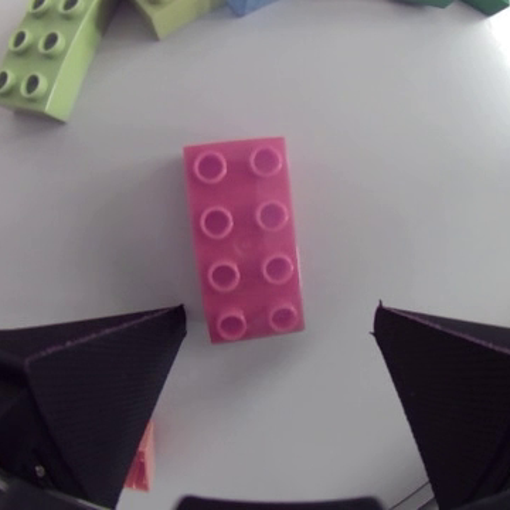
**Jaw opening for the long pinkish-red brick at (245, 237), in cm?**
3.0

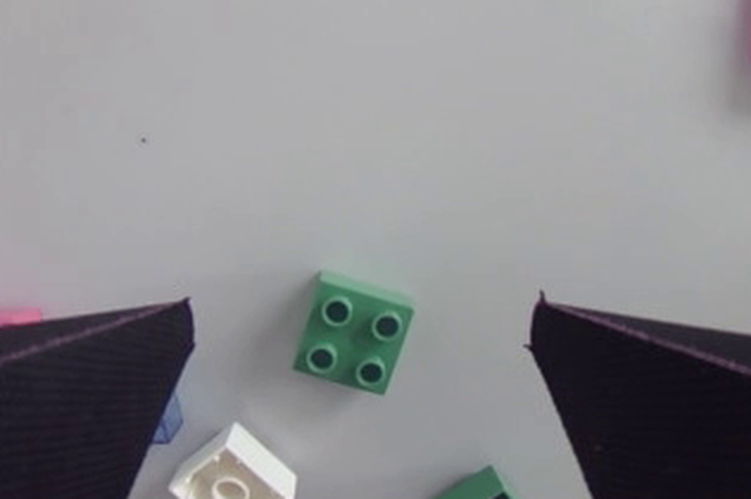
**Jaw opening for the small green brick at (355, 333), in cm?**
3.0

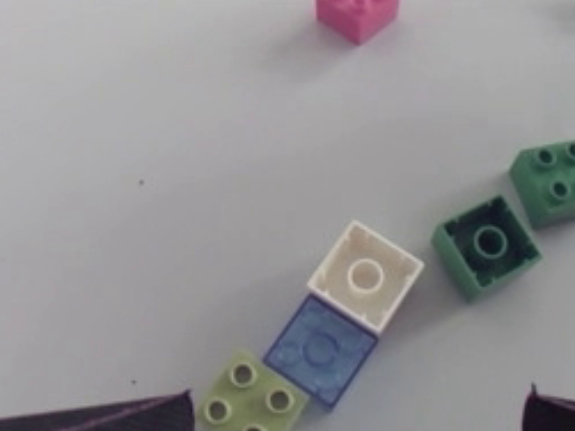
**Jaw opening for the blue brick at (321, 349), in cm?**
3.1

